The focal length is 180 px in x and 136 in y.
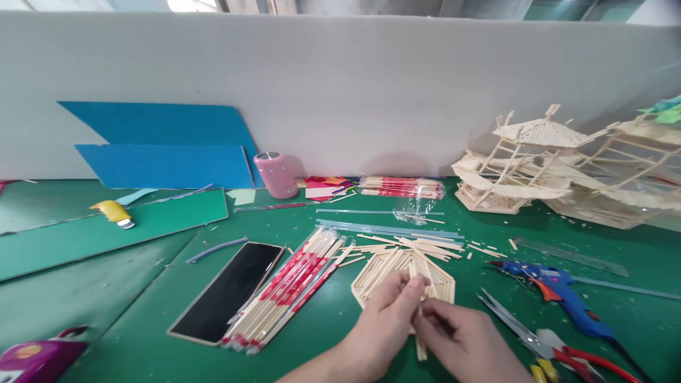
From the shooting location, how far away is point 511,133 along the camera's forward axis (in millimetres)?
304

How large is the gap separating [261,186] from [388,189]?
1.162 feet

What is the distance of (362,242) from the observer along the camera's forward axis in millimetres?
347

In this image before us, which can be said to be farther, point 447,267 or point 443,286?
point 447,267

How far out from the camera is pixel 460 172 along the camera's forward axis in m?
0.387

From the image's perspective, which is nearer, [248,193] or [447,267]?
[447,267]

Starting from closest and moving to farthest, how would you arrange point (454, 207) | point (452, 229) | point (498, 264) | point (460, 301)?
point (460, 301) → point (498, 264) → point (452, 229) → point (454, 207)

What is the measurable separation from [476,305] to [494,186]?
27.2cm

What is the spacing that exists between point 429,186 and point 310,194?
32.0 centimetres

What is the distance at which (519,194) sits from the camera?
0.309 m

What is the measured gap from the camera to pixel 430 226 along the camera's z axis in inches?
14.68

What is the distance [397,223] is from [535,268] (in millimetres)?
237

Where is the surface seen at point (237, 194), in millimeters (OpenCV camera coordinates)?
(-269, 13, 497)

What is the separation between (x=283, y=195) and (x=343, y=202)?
0.152 metres

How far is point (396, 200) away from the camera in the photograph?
0.436m

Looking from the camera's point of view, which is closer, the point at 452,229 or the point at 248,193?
the point at 452,229

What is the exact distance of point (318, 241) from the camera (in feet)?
1.114

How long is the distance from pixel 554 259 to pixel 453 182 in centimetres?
31.7

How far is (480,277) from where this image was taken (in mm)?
272

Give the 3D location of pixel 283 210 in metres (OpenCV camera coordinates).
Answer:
(-0.133, 0.061, 0.439)

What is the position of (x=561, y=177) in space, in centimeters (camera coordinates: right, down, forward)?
(46.5, -3.9, 33.4)

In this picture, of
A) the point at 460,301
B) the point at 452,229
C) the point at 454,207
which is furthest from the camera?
the point at 454,207

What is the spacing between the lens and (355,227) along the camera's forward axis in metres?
0.375
